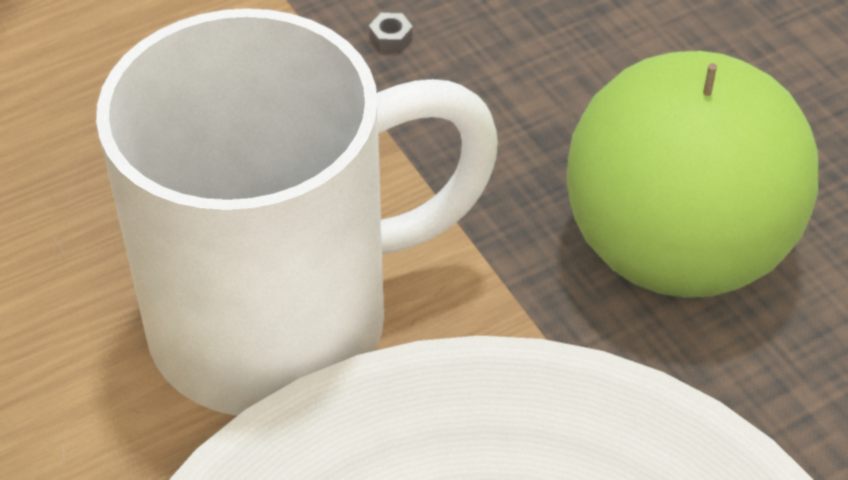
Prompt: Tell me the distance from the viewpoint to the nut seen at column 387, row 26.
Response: approx. 21.2 in

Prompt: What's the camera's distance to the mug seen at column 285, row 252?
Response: approx. 15.2 in

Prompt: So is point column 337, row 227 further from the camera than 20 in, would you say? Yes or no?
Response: no

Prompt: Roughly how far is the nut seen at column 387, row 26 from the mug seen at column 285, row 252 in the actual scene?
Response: approx. 6.8 in

